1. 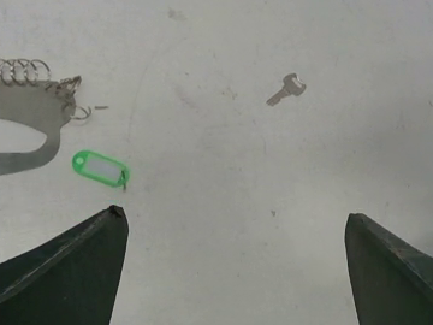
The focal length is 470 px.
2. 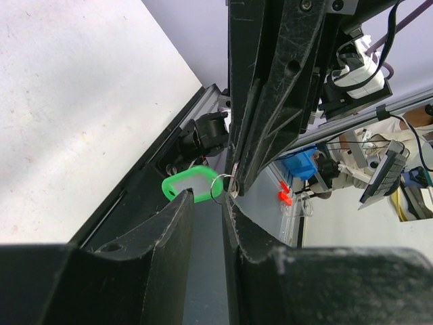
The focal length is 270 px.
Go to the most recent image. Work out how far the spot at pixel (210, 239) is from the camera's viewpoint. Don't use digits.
Twenty-five inches.

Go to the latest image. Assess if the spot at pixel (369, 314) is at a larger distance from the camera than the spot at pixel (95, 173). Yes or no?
No.

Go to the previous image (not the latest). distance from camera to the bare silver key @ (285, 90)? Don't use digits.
Twenty inches.

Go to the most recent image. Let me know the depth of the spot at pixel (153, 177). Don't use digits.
Twenty-two inches.

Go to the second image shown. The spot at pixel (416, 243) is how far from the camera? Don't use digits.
Eighty-four inches.

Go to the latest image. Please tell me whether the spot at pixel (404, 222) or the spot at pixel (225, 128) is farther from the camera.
The spot at pixel (404, 222).

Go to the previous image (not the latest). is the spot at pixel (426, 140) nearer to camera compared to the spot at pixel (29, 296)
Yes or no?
No.

